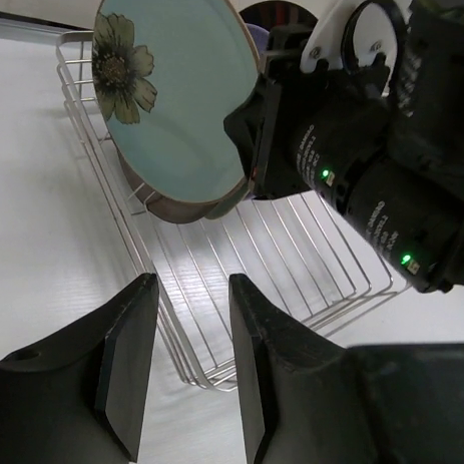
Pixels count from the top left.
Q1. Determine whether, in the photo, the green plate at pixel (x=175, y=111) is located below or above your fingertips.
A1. above

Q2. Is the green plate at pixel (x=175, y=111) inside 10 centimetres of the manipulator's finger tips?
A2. no

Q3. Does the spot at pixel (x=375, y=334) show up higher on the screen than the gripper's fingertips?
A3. no

